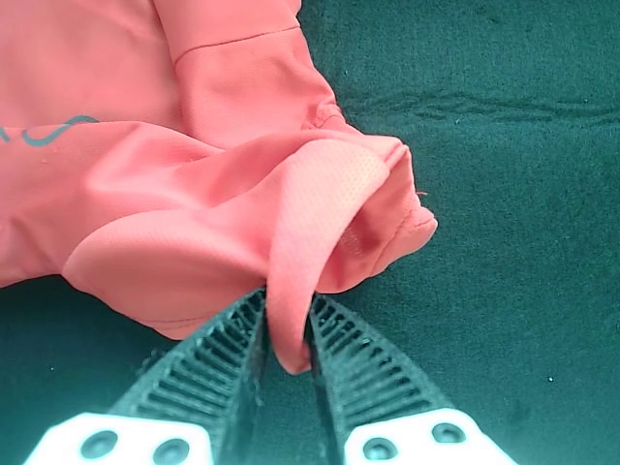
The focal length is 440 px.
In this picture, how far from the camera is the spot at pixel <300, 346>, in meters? Approximately 0.121 m
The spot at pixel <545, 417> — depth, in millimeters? Approximately 249 mm
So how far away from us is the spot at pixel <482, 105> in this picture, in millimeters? Approximately 275 mm
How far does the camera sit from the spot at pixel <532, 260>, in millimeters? Approximately 264 mm
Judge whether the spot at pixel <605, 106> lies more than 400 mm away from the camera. No
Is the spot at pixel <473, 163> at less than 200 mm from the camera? No
